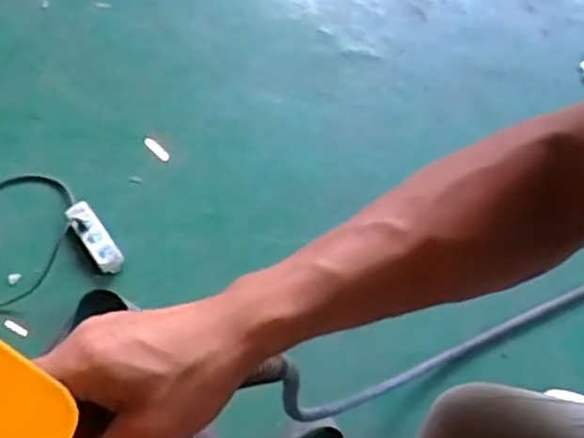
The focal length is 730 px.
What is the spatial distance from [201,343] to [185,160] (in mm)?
1329

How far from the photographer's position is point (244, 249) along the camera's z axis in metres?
1.620

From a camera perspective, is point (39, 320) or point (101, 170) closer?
point (39, 320)

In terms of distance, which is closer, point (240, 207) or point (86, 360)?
point (86, 360)

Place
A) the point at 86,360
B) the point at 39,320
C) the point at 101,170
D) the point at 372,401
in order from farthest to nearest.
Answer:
the point at 101,170 → the point at 39,320 → the point at 372,401 → the point at 86,360

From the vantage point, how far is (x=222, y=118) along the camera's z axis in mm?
1731

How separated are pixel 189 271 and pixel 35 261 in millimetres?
333

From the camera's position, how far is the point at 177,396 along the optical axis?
36.2cm

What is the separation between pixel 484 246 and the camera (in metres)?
0.412

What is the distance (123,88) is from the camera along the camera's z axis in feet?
5.849

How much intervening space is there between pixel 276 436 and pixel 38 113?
0.976 m

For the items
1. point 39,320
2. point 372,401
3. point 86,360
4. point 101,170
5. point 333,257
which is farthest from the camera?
point 101,170

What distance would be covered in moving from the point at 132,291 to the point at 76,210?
230 mm

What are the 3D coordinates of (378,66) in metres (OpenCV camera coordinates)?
(0.217, -0.384, 1.816)

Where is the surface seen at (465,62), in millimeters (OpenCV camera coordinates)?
(393, -354, 1628)

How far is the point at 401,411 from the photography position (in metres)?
1.369

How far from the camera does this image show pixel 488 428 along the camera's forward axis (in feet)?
1.524

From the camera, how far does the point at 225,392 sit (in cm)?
38.0

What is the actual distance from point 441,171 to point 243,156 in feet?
4.212

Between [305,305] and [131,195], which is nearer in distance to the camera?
[305,305]

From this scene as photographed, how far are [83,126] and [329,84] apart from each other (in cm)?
60.2

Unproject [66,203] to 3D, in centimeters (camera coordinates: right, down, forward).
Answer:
(-52.2, -3.6, 170.5)

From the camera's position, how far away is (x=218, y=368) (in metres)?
0.374
